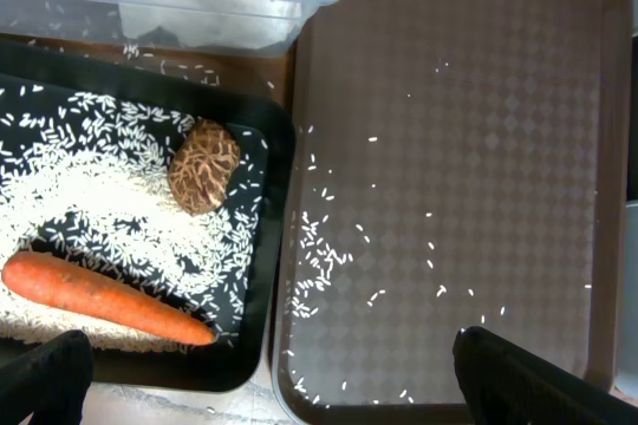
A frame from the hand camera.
How far away from the viewer does the orange carrot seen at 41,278 sit, in centimeters?
22.8 centimeters
How far left or right, up or down, and forward or back must the fingertips move to reach the black tray seen at 213,370, in centimeters?
4.1 centimeters left / 14.0 centimeters down / 11.7 centimeters forward
The gripper must shift which way to line up with the orange carrot, left or right?
left
